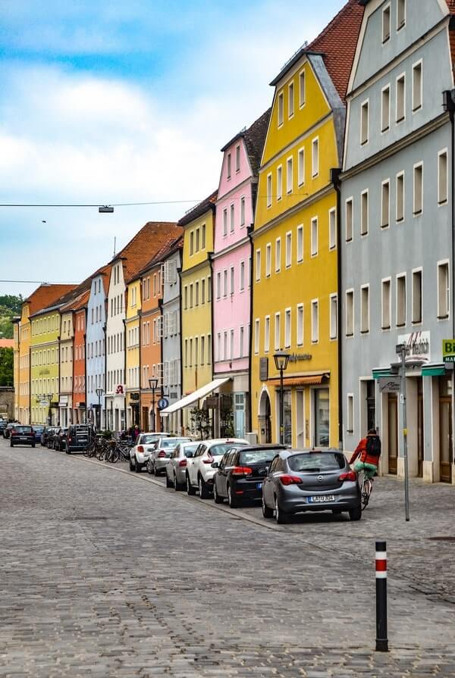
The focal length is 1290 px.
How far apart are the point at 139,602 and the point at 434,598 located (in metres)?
3.07

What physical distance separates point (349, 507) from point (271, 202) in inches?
1343

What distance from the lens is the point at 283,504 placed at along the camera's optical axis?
949 inches

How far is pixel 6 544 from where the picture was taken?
63.7 feet

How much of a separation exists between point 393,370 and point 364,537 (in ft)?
61.5

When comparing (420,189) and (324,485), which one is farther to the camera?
(420,189)

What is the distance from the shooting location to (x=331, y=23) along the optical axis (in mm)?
53750

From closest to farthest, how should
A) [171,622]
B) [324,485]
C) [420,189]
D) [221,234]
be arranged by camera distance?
[171,622] < [324,485] < [420,189] < [221,234]

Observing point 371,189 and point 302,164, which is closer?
point 371,189

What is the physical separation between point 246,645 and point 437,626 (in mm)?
2107

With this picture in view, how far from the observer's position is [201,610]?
1202 cm

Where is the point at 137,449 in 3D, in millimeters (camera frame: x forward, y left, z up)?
(51750, 3601, -4437)

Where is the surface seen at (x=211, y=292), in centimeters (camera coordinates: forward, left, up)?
(7125, 86, 255)

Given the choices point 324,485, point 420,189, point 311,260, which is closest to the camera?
point 324,485

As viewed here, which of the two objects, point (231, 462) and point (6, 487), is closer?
point (231, 462)

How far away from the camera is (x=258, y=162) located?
62.5 meters

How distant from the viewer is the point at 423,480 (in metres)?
36.3

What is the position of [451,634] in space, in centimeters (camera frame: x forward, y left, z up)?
(1076, -187, -246)

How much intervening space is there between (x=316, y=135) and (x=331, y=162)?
263 cm

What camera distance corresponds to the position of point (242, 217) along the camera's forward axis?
2511 inches

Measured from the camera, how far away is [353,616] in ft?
38.5

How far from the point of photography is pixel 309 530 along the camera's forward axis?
75.3ft

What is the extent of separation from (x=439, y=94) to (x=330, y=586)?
79.5 feet
